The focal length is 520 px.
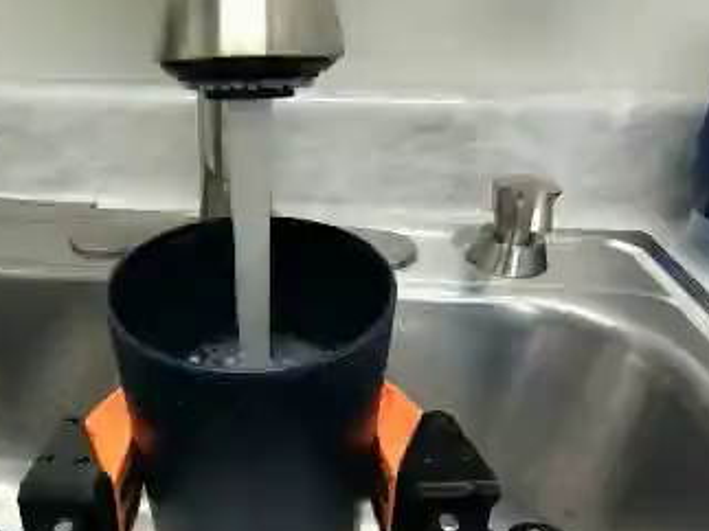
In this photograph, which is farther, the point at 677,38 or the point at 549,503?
the point at 677,38

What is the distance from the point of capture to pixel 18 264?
0.347 metres

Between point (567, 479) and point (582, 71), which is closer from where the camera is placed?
point (567, 479)

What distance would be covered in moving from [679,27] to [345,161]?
0.837 feet

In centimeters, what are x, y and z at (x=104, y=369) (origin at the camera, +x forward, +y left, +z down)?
(37.6, 19.3, 8.0)

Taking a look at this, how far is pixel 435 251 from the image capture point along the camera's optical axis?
0.407 m

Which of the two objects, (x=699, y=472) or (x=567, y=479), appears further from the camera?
(x=567, y=479)

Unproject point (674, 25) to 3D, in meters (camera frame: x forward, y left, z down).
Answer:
(0.441, -0.227, -0.173)

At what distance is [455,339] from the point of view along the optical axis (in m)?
0.374

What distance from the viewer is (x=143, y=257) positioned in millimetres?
129

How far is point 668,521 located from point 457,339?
15.1cm

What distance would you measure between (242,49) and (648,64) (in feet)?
1.372

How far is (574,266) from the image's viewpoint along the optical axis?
1.326 ft

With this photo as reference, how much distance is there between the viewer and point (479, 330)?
37.1 centimetres

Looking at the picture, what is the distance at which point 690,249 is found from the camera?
441 millimetres

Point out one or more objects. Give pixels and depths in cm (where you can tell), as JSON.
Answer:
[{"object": "dark cup", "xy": [253, 518]}, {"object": "steel sink", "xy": [626, 455], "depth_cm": 35.5}]

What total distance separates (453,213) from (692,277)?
16.6 centimetres

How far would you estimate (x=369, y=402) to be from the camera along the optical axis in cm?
12.1
